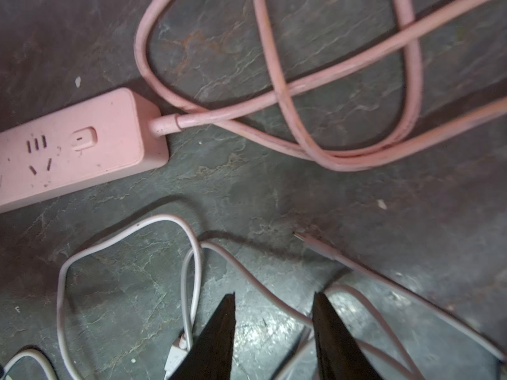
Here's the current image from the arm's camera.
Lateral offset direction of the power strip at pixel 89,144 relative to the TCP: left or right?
Should be left.
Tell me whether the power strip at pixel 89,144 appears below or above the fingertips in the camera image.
The power strip at pixel 89,144 appears above the fingertips in the camera image.
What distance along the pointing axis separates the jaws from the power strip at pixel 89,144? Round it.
Roughly 0.06 meters.
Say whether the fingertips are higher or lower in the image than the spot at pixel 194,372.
The fingertips are higher in the image.
